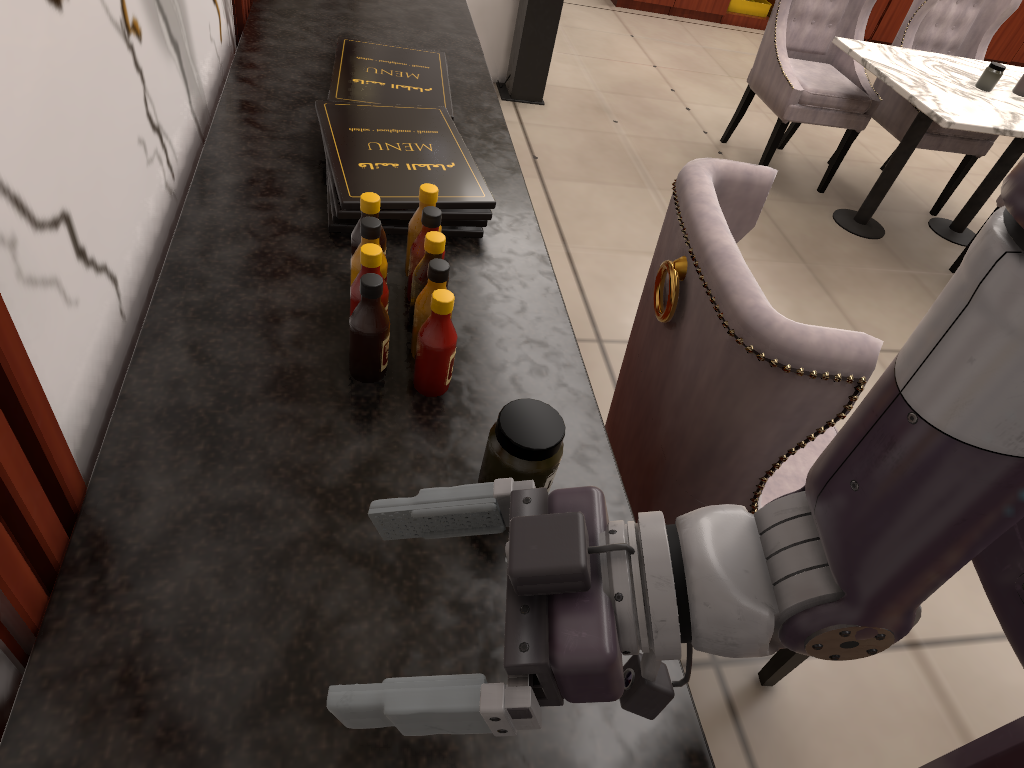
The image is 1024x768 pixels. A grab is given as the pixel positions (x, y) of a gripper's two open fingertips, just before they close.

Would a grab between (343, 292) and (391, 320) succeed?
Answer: Yes

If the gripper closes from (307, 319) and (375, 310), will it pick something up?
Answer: No

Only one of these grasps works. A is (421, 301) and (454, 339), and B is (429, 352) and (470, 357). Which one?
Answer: A

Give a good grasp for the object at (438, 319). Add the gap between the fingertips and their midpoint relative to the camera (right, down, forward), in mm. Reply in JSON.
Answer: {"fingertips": [[418, 319], [460, 325]], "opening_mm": 44, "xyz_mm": [-74, -63, 683]}

